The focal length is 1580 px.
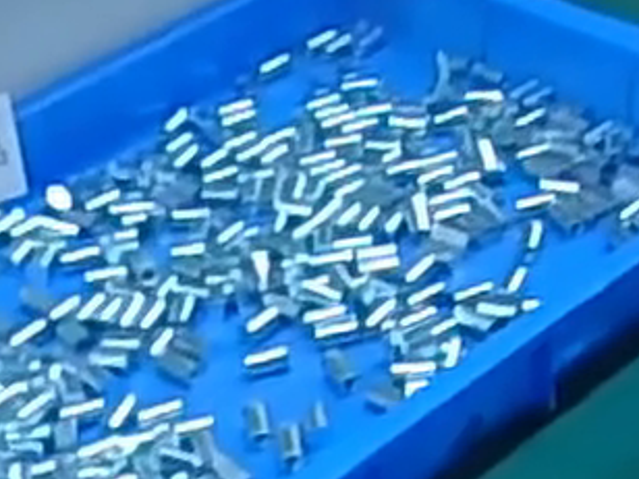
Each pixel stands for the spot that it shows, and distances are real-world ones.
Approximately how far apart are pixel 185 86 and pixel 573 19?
18.5 centimetres

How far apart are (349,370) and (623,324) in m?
0.103

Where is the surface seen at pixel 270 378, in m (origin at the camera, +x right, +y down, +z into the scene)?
(-0.018, 0.052, 0.588)

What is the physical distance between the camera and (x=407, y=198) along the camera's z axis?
2.166 feet

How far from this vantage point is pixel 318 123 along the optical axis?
71.7 centimetres

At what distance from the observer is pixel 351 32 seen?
788mm

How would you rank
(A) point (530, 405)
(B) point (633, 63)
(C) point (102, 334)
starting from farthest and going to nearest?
1. (B) point (633, 63)
2. (C) point (102, 334)
3. (A) point (530, 405)

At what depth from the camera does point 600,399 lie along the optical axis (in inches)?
21.97

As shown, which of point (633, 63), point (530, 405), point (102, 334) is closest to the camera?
point (530, 405)

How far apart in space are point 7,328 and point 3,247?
53 millimetres

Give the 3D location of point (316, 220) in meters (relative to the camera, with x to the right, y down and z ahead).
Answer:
(-0.001, -0.008, 0.657)

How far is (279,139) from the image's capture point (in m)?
0.711

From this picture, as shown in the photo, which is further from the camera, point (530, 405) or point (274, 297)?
point (274, 297)

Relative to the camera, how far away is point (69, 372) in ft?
1.972

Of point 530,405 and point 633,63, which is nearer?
point 530,405

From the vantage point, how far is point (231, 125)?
72.8 cm

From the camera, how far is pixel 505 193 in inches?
25.82

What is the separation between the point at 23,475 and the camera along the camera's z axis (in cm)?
55.0

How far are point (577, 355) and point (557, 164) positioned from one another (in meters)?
0.128

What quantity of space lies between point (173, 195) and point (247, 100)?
82 millimetres

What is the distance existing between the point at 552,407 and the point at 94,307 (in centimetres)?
19.1

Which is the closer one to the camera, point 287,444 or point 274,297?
point 287,444

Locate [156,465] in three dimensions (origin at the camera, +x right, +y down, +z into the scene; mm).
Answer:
(-57, 79, 550)
